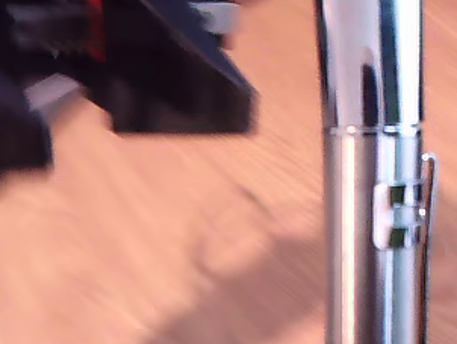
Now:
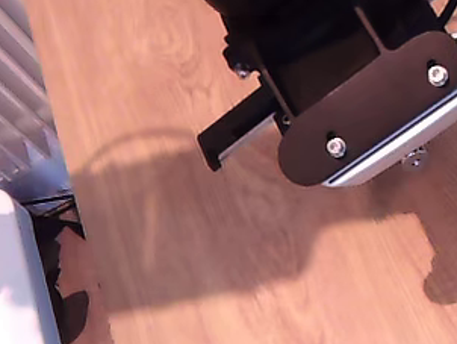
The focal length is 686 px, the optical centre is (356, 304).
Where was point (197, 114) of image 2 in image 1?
[107, 319]
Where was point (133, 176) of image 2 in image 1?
out of view
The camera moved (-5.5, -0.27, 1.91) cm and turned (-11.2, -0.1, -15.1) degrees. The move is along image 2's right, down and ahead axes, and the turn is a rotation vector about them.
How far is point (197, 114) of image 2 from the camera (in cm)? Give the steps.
In image 1: (107, 319)
Lens distortion: small
Corrected for the turn = (107, 319) rotated by (11.2, 0.1, 15.1) degrees = (125, 118)
Parallax in x = 125 - 197 = -72 px
Pixels from centre = 125 - 356 = -231 px
Depth = (focal length · move right - pixels from centre · move ahead) / parallax = (686 · (-5.5) - (-231) · 1.91) / (-72) = (-3773 - (-441.21)) / (-72) = -3331.79 / (-72) = 46.3 cm
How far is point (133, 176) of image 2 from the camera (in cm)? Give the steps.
In image 1: out of view, so can't triangulate
Depth ≈ 45.4 cm
